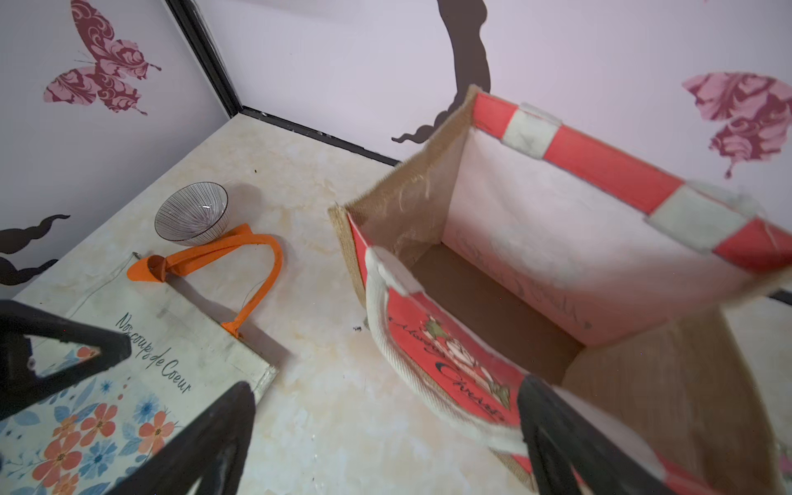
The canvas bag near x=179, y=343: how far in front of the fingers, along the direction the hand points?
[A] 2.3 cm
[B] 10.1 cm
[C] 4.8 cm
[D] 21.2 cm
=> D
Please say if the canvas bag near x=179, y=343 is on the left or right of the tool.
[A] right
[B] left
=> B
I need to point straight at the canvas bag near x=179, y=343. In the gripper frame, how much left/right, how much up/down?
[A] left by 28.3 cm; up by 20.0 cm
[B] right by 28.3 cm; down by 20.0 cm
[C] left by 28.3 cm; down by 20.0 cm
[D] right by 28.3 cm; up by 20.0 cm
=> C
